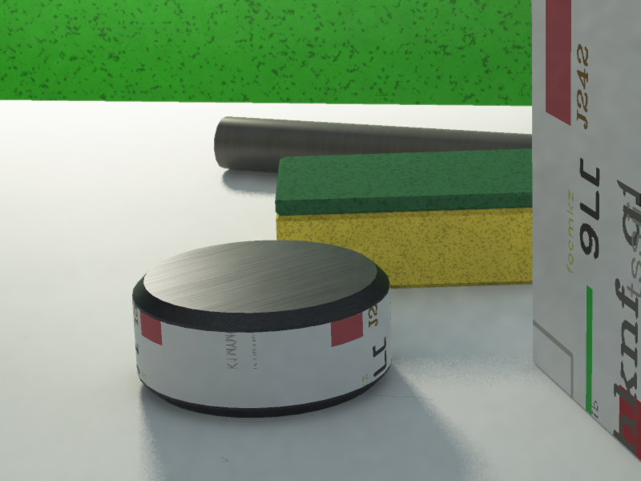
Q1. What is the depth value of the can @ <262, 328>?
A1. I'd estimate 562mm.

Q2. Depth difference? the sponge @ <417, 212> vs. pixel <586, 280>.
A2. 126mm, approximately.

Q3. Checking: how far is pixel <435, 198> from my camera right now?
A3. Roughly 680mm from the viewpoint.

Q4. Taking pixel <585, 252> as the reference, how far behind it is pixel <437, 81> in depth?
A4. 700mm, approximately.

